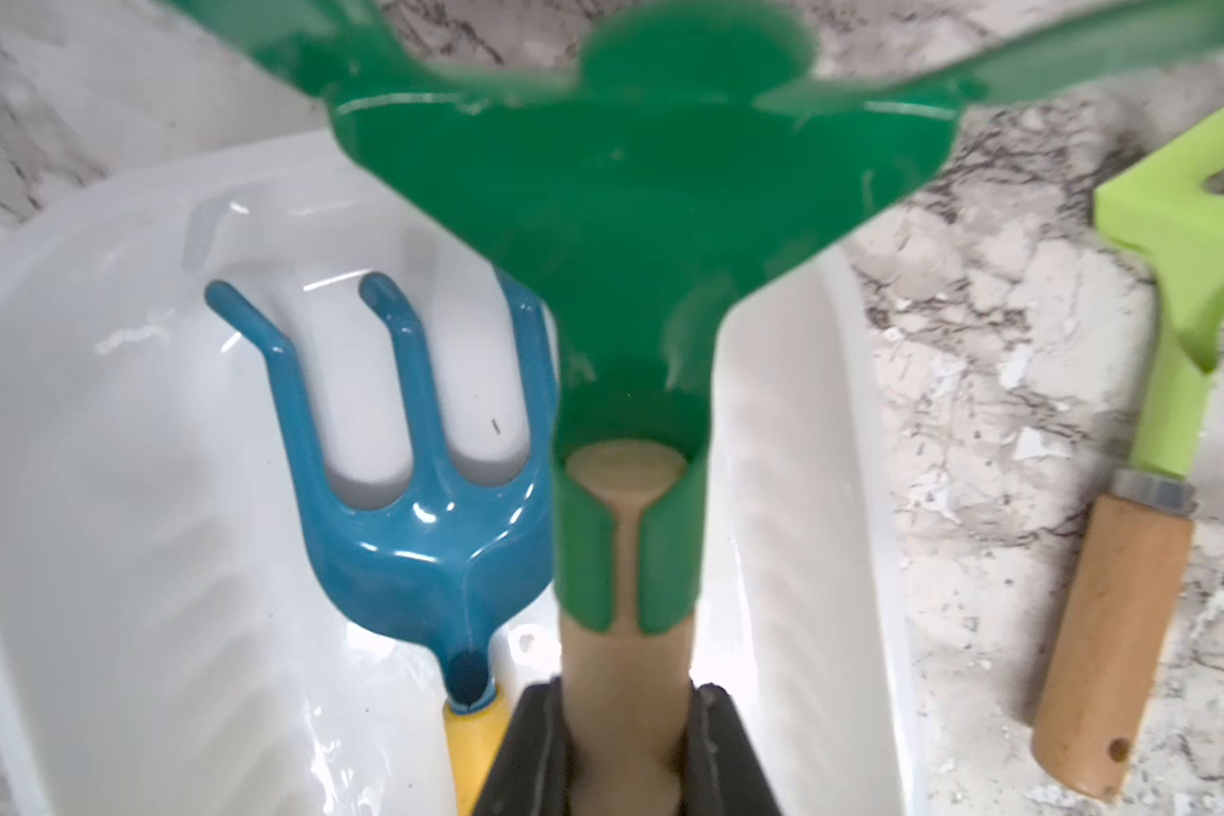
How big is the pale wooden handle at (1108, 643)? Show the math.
Actual span ≈ 7.9 cm
Edges: (1068, 787), (1148, 507)
Span in the image = √((1148 - 1068)² + (787 - 507)²) = 291 px
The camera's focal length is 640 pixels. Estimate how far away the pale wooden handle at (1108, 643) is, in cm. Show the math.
Distance from the camera = focal length × actual span / span in the image = 640 × 7.9 / 291 = 17.4 cm
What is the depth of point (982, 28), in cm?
17.7
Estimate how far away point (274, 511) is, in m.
0.17
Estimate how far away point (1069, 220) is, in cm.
18.7
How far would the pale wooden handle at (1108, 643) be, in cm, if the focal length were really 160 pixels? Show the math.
Distance from the camera = focal length × actual span / span in the image = 160 × 7.9 / 291 = 4.3 cm
